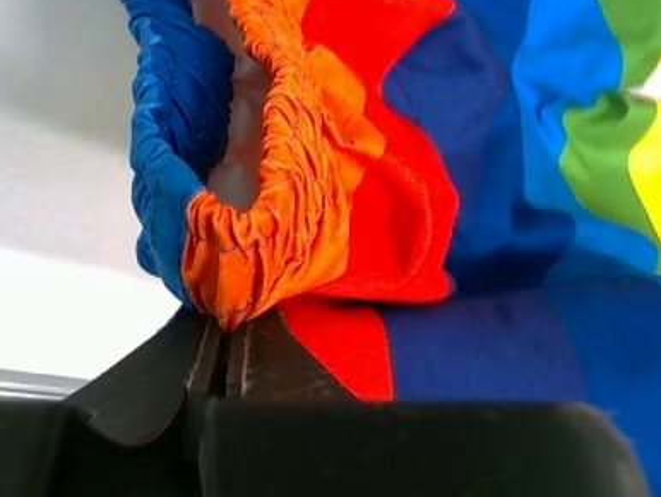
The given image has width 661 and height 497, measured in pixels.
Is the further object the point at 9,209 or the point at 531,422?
the point at 9,209

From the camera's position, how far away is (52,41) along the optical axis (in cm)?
27.2

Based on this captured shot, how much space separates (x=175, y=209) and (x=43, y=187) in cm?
21.8

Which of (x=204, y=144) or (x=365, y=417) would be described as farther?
(x=204, y=144)

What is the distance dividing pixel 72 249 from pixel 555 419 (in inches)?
12.91

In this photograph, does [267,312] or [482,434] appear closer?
[482,434]

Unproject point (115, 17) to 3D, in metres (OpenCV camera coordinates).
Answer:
(-0.094, -0.102, 0.280)

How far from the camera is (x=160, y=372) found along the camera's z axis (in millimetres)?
87

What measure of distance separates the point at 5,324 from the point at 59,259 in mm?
46

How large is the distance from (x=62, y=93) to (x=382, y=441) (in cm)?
29.3

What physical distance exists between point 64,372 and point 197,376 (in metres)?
0.31

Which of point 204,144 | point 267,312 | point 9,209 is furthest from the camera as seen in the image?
point 9,209

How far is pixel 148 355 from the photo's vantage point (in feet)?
0.31

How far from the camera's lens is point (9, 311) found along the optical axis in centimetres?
32.9

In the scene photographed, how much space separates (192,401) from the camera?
77 millimetres

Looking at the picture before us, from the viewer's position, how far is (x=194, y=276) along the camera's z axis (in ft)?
0.37

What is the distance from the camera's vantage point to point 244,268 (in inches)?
4.52

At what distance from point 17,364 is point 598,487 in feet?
1.21

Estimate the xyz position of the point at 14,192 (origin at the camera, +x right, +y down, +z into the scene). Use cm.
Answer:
(-14.9, -2.6, 29.9)

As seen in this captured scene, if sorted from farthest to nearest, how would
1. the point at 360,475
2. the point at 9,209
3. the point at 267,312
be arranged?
the point at 9,209
the point at 267,312
the point at 360,475

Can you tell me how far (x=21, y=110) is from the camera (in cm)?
28.1

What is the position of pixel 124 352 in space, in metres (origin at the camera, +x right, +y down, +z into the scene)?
(-0.119, 0.060, 0.378)

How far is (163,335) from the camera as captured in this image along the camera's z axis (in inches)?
4.01
